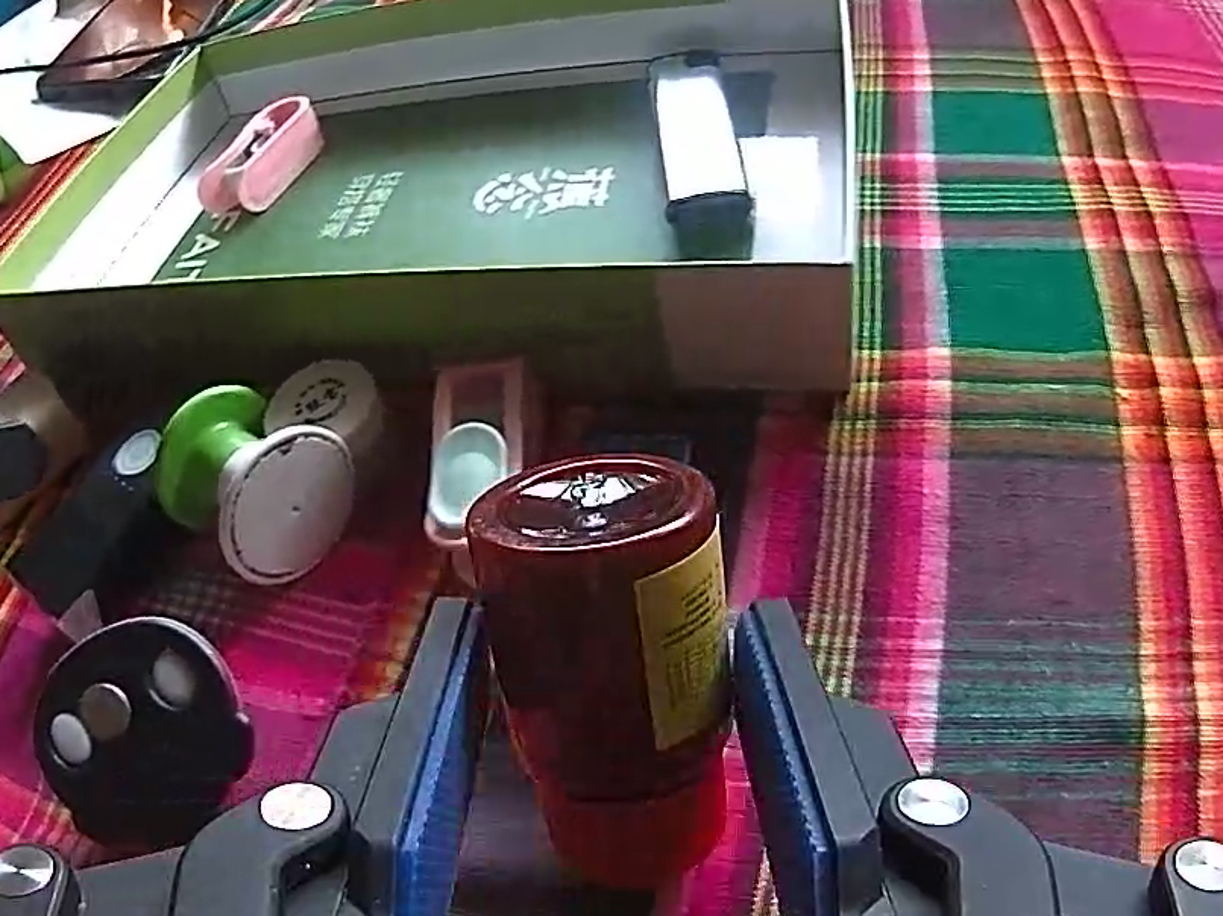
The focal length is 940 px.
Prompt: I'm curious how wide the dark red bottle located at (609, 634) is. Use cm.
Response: 2.8 centimeters

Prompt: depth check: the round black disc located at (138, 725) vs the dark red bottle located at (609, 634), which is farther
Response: the round black disc

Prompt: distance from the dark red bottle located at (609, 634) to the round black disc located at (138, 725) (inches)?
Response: 4.0 inches

